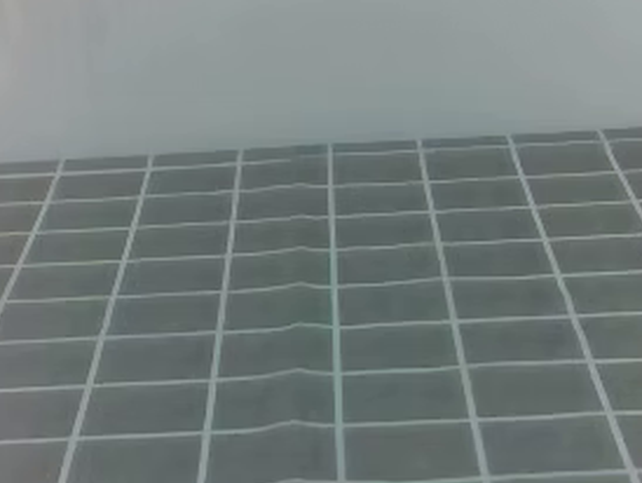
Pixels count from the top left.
How far is point (x=162, y=350) from where the picture was taken? That's 18.8 inches.
Point (x=62, y=148) vs point (x=511, y=275): is the first one nearer the camera? (Y/N) N
What's the z-distance of point (x=38, y=451) from the camera? 16.6 inches from the camera.
